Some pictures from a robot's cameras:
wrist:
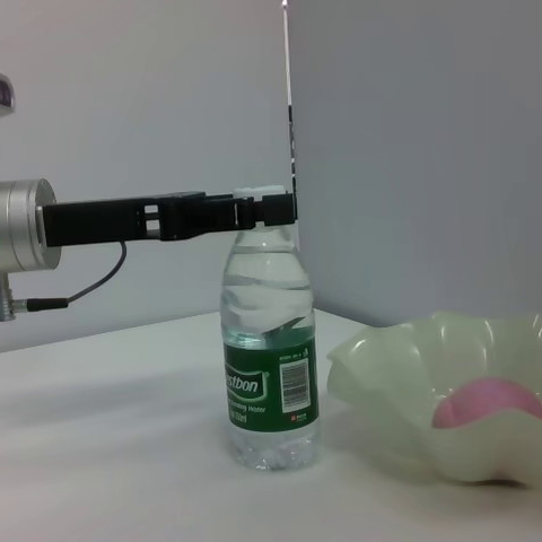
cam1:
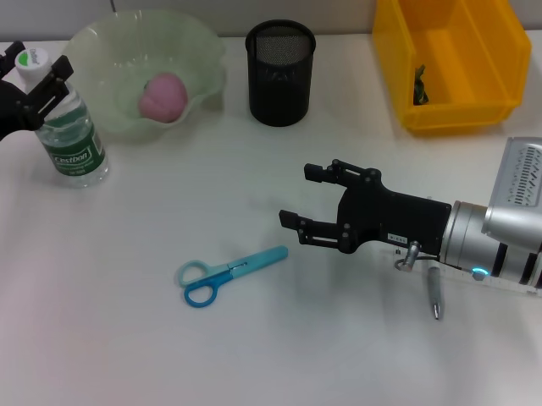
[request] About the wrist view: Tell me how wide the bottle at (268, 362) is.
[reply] 5.7 centimeters
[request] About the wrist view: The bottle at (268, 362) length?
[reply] 15.3 centimeters
